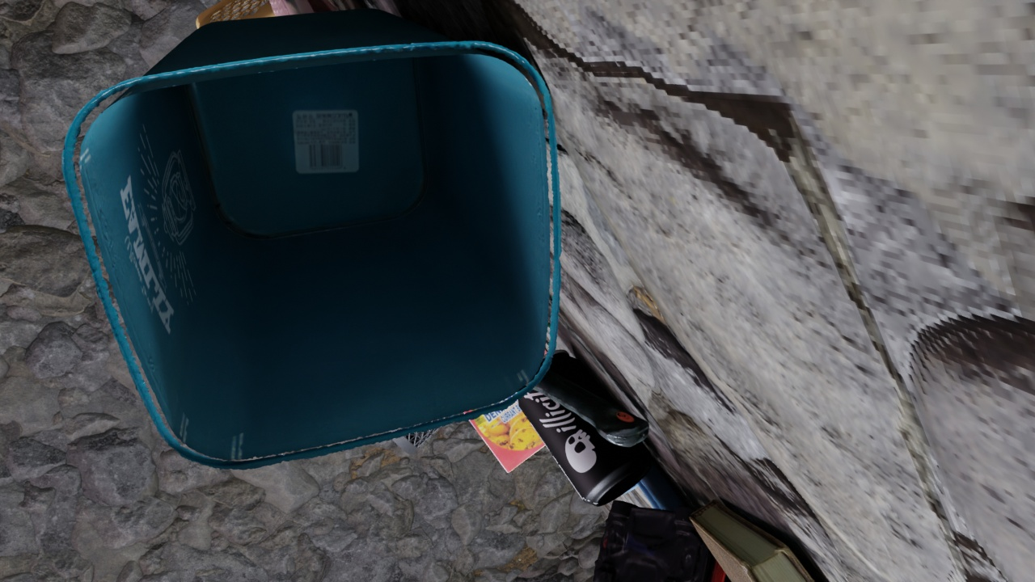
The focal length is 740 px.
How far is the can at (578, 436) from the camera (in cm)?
74.7
